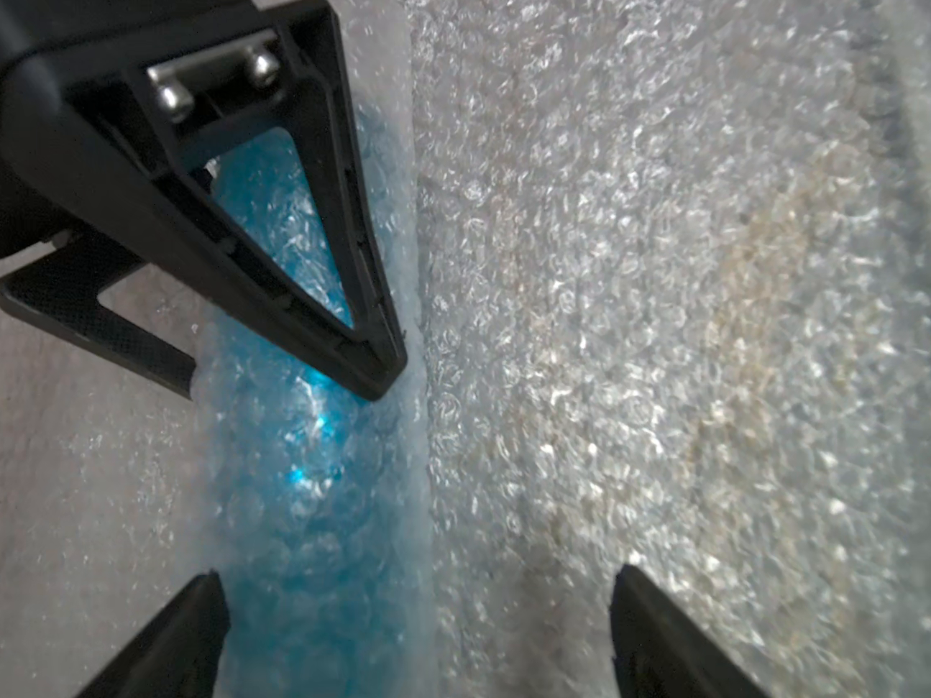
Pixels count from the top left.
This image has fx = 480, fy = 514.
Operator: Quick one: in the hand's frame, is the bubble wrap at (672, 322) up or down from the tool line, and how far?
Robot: 2.3 cm up
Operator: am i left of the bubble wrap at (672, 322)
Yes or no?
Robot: Yes
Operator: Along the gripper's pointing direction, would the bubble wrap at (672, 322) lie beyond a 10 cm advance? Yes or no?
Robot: No
